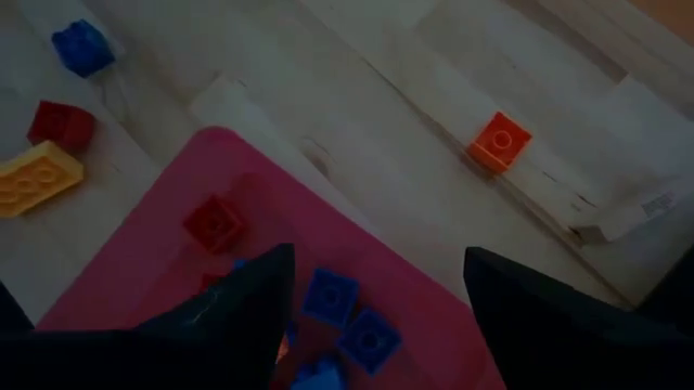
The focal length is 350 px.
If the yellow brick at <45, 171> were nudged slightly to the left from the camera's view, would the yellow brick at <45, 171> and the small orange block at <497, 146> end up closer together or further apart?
further apart
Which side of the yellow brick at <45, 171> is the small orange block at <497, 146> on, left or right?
right
